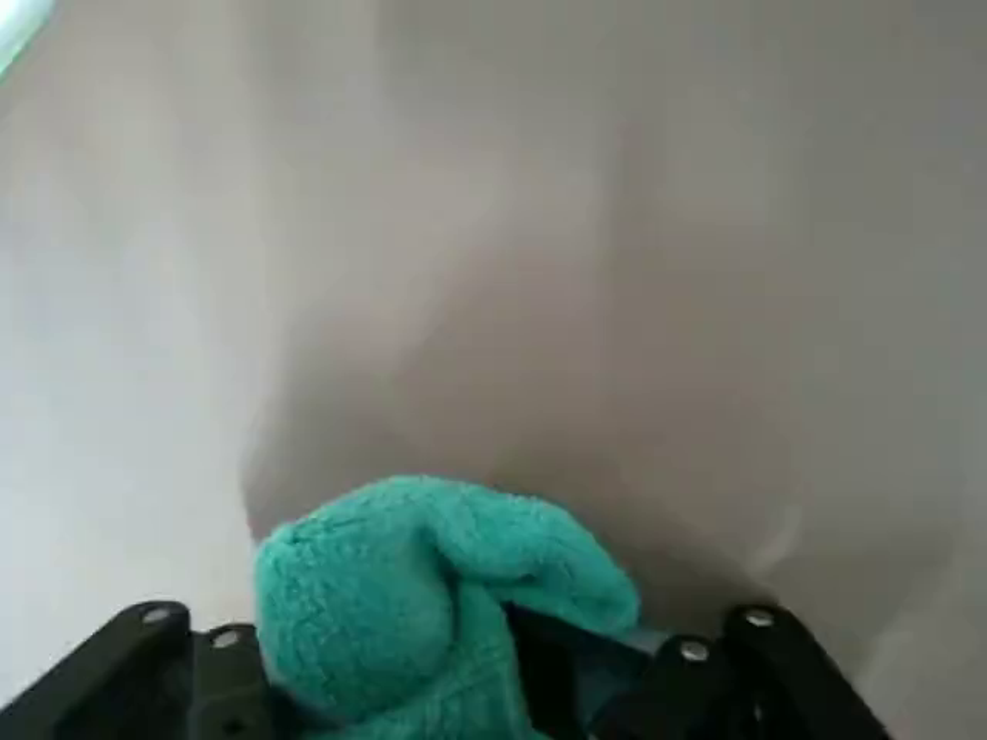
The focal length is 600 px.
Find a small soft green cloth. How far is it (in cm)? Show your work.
Pixel: (386, 586)
Endpoints: (258, 609), (638, 605)
Span in pixels = √((638 - 258)² + (609 - 605)²) = 380 px
Physical span ≈ 6.8 cm
Depth = focal length · physical span / span in pixels = 600 · 6.8 / 380 = 10.7 cm
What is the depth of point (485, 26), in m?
0.094
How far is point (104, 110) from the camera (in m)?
0.114
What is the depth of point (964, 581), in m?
0.108
